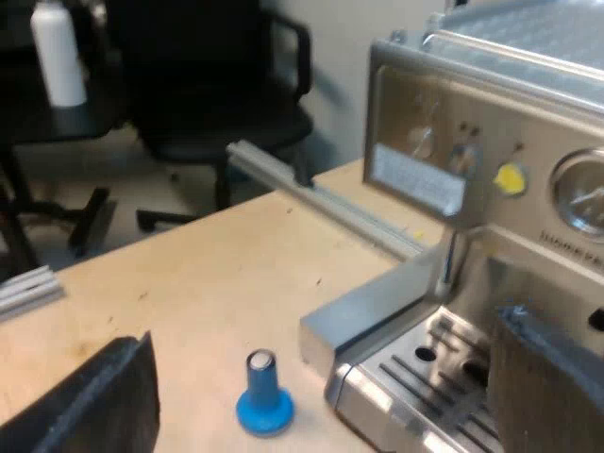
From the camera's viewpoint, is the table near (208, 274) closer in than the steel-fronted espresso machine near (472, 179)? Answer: no
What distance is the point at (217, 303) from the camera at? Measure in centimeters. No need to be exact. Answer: In this image, the depth of the point at (217, 303) is roughly 63 cm.
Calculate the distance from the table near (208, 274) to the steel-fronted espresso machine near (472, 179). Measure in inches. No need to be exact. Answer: The distance separating the table near (208, 274) and the steel-fronted espresso machine near (472, 179) is roughly 16 in.
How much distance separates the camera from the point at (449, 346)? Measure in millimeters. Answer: Relative to the camera, the point at (449, 346) sits at a depth of 501 mm.
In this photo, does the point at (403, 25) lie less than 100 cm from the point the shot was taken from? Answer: no
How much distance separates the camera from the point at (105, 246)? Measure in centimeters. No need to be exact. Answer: The point at (105, 246) lies at roughly 195 cm from the camera.
